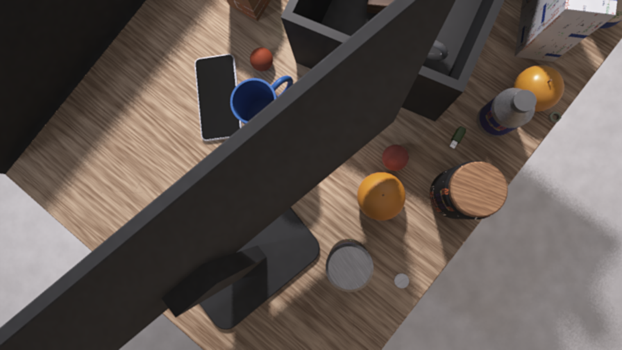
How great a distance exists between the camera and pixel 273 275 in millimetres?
690

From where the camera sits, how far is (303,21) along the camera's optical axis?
56.0cm

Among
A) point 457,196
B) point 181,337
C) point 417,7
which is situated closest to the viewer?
point 417,7

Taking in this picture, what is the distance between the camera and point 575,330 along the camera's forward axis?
1.310 m

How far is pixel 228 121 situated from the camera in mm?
724

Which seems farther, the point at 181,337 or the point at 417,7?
the point at 181,337

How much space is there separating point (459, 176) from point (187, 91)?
48.1 cm

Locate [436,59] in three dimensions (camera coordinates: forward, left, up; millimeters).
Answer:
(680, -204, 188)

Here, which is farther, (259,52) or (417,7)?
(259,52)

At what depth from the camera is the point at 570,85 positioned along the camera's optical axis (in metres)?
0.689

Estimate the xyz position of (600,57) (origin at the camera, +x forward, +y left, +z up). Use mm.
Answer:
(689, -477, 194)

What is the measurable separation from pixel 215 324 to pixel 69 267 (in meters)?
1.041

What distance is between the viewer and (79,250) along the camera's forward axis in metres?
1.471

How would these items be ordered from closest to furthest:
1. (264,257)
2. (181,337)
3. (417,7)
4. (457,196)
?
(417,7) < (457,196) < (264,257) < (181,337)

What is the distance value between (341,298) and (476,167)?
30.2 centimetres

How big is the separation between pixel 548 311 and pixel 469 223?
882mm

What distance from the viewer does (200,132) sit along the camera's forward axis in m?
0.727

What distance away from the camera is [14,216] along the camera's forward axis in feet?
4.931

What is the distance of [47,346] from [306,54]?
52.4cm

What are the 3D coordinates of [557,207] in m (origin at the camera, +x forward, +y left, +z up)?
(1.350, -0.797, -0.106)

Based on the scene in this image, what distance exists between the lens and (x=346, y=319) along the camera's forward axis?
2.242 feet

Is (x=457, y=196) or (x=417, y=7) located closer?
(x=417, y=7)

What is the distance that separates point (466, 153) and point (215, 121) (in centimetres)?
42.9
